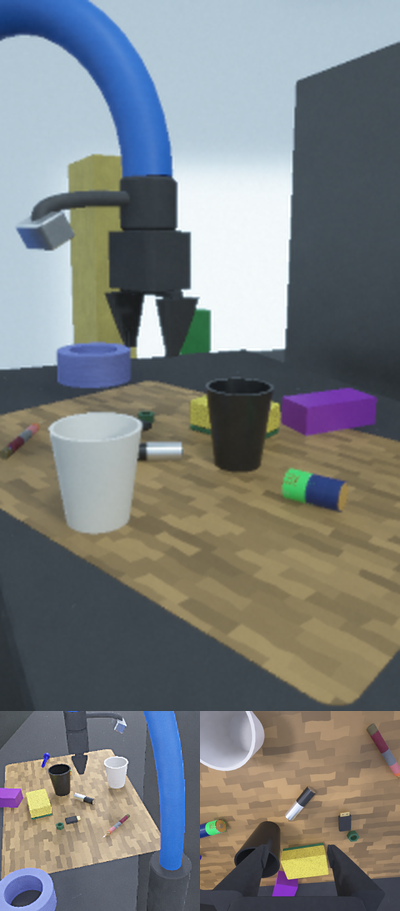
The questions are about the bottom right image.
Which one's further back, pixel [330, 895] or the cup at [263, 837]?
pixel [330, 895]
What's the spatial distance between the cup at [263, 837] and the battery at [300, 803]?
3.1 inches
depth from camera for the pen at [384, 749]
7.3 inches
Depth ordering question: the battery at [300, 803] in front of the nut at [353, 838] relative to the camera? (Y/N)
Y
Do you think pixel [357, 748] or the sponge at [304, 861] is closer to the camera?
pixel [357, 748]
